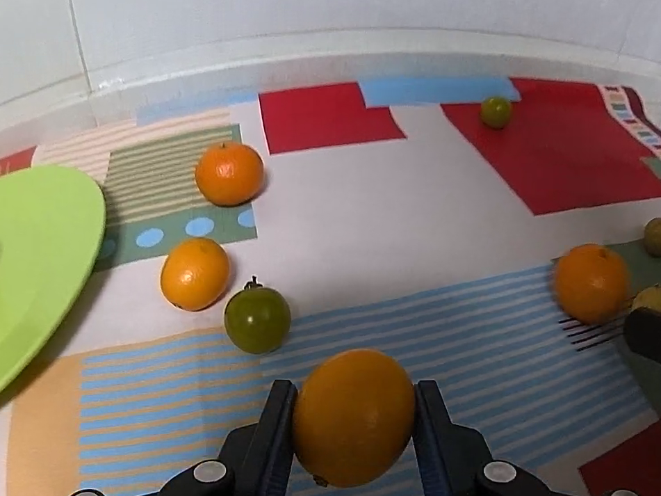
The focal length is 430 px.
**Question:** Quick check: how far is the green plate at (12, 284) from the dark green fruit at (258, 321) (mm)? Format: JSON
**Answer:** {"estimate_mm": 167}

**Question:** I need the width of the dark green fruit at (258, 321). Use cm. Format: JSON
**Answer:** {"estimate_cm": 2.9}

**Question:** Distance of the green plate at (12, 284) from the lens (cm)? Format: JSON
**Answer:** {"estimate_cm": 19.4}

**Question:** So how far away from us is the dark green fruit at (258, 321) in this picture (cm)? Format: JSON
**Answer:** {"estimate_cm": 16.8}

